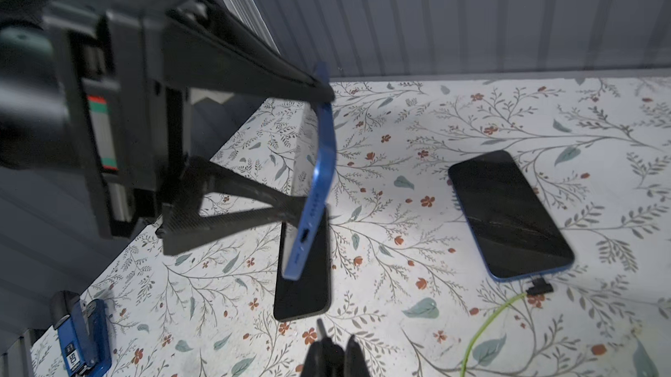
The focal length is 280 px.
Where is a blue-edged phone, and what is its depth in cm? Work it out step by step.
Location: (524, 249)
Opposite edges: (472, 232), (541, 203)
Size in the image = sqrt((541 - 472)^2 + (232 - 203)^2) = 75 px
True size: about 7.2 cm
Distance = focal length * true size / size in the image = 280 * 7.2 / 75 = 26.9 cm
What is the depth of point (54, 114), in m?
0.101
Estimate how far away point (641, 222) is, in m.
0.247
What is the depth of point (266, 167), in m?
0.525
